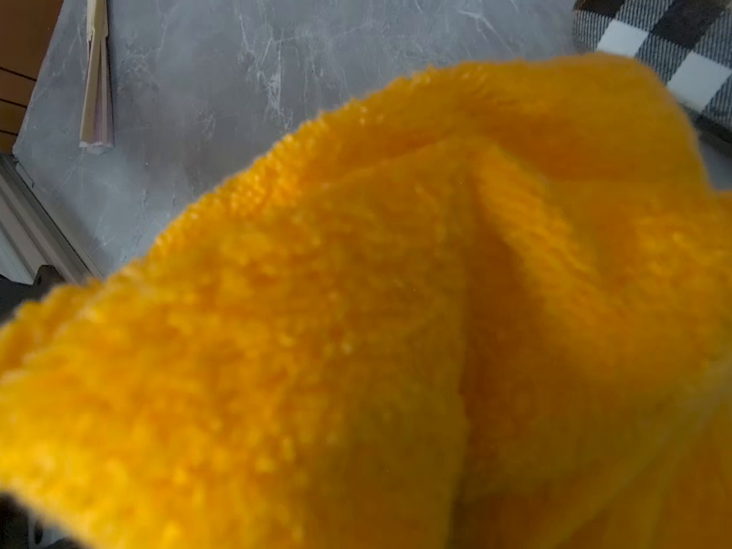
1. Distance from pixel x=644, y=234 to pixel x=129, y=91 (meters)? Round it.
approx 0.47 meters
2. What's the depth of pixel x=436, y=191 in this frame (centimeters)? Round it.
About 6 centimeters from the camera.
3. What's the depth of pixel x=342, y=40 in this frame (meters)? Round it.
Roughly 0.30 meters from the viewpoint.
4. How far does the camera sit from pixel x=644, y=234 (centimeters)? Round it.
I'd estimate 7 centimeters.
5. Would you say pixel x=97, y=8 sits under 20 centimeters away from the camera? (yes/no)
No
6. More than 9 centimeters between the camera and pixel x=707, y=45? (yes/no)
Yes
